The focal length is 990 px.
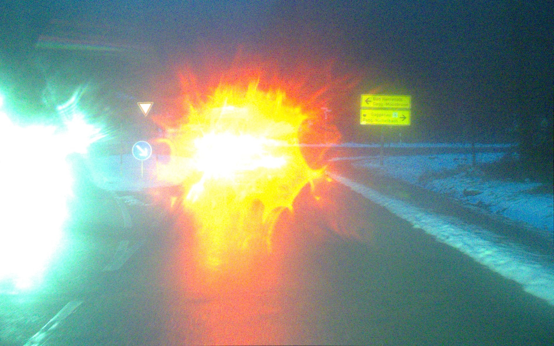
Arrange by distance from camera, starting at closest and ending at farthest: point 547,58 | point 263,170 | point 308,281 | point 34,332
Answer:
point 34,332
point 308,281
point 263,170
point 547,58

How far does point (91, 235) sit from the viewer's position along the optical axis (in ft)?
51.2

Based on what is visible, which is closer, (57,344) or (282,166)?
(57,344)

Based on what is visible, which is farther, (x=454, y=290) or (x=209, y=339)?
(x=454, y=290)

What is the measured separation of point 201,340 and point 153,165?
2343cm

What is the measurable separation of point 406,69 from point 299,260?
31.8 metres

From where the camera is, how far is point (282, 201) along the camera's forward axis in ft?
77.6

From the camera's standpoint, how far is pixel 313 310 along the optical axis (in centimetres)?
896

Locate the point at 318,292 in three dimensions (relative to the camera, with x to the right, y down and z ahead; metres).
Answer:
(0.45, 1.25, 10.15)

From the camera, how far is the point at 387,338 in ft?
25.5

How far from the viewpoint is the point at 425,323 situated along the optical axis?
8.48m

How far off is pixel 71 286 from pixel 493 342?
15.7 feet

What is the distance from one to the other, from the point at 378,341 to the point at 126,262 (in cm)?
550

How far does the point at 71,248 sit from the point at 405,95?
30657 millimetres

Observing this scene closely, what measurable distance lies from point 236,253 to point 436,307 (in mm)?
4661

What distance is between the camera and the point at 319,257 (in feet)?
42.5

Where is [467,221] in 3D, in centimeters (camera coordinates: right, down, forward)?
(343, 92, 1768)

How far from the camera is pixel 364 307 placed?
9196mm

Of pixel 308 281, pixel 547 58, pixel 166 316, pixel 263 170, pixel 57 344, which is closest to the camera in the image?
pixel 57 344

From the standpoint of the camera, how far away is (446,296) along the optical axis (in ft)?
32.2

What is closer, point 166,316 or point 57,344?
point 57,344

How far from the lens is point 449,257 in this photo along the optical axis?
13033mm

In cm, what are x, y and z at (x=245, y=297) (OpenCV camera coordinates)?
(-29, 126, 973)
